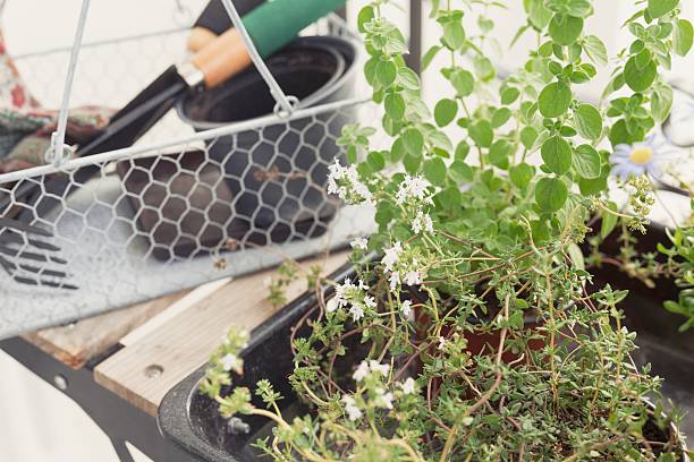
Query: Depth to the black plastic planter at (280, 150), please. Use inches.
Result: roughly 34.4 inches
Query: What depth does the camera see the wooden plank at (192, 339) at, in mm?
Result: roughly 851 millimeters
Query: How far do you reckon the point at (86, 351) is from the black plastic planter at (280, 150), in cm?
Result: roughly 20.0 centimeters
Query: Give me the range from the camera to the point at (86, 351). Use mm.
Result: roughly 854 millimeters
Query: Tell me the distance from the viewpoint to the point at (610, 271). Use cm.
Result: roughly 85.4 centimeters
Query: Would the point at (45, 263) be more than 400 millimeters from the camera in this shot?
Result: yes
